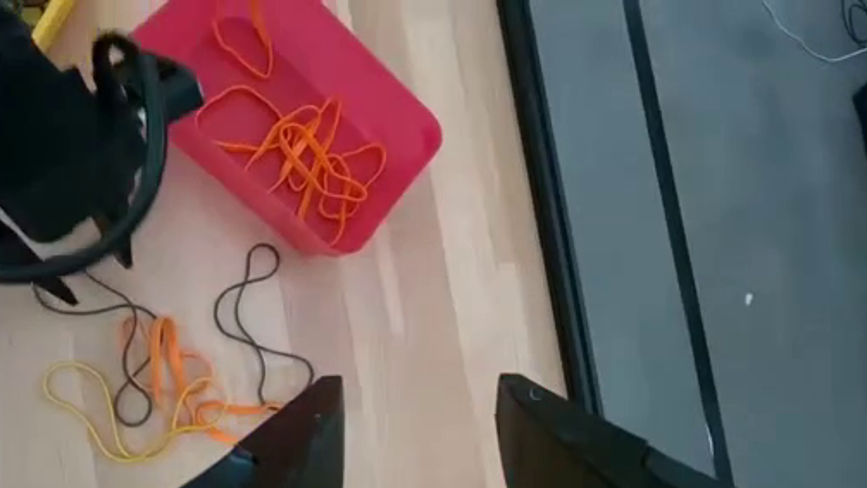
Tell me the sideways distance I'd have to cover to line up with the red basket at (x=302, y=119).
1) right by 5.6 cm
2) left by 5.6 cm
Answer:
2
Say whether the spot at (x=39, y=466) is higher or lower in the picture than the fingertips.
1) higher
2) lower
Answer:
2
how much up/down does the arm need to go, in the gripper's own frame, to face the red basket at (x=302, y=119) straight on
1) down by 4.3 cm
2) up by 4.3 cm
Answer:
2
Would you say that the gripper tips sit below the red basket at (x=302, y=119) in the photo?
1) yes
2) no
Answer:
1
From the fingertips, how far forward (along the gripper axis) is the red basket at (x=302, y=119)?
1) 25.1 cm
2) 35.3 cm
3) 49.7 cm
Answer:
2
